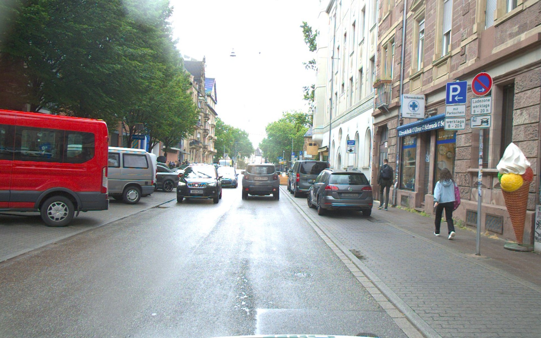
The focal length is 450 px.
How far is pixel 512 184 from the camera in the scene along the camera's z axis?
8.90 meters

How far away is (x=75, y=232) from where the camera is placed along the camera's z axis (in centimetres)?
1003

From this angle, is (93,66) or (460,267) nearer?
(460,267)

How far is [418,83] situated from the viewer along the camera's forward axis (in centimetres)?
1740

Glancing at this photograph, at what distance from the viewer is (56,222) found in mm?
10387

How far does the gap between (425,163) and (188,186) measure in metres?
9.31

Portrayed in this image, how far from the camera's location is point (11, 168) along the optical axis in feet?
32.4

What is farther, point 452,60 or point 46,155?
point 452,60

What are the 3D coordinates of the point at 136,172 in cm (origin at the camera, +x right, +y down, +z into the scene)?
(-514, 23, 1686)

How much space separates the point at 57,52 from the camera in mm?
15786

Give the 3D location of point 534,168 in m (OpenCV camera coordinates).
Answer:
(5.11, 0.05, 8.96)

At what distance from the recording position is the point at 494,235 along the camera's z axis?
1070cm

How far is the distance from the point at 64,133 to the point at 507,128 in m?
10.6

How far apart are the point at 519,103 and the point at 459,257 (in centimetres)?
412

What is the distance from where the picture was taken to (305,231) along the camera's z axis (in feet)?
37.3

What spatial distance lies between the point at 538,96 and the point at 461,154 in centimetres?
381

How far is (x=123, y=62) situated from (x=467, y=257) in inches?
593

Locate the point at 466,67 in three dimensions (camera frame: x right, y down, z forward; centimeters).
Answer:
(535, -262, 1270)

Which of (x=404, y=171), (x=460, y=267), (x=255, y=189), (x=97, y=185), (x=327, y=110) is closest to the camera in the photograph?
(x=460, y=267)

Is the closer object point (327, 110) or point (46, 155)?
point (46, 155)

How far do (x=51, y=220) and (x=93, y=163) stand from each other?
153 cm

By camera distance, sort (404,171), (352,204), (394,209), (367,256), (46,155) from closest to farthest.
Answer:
(367,256), (46,155), (352,204), (394,209), (404,171)

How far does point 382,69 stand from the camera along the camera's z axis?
2231 cm
